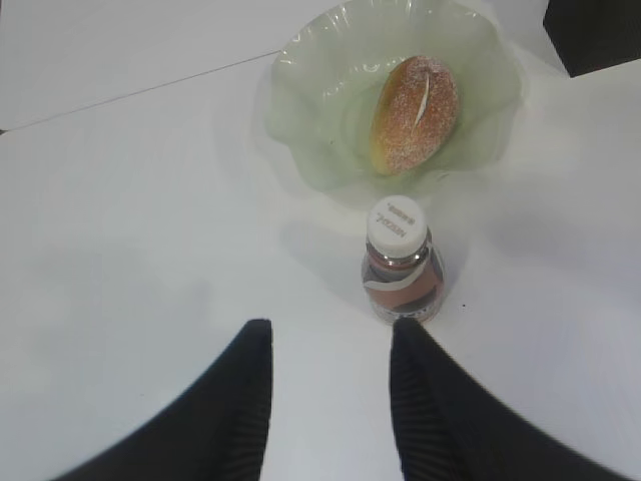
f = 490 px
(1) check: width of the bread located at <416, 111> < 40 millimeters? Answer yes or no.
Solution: No.
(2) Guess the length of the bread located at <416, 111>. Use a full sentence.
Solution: Tip to tip, the bread located at <416, 111> measures about 102 millimeters.
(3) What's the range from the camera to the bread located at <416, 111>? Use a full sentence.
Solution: The bread located at <416, 111> is at a depth of 403 millimeters.
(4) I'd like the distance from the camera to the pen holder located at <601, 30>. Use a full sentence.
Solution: The image puts the pen holder located at <601, 30> at a depth of 408 millimeters.
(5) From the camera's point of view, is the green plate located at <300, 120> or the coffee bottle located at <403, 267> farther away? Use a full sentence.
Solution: When the coffee bottle located at <403, 267> and the green plate located at <300, 120> are compared by camera distance, the farther is the green plate.
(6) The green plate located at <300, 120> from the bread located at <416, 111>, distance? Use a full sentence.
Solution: The actual distance between the green plate located at <300, 120> and the bread located at <416, 111> is close to 112 millimeters.
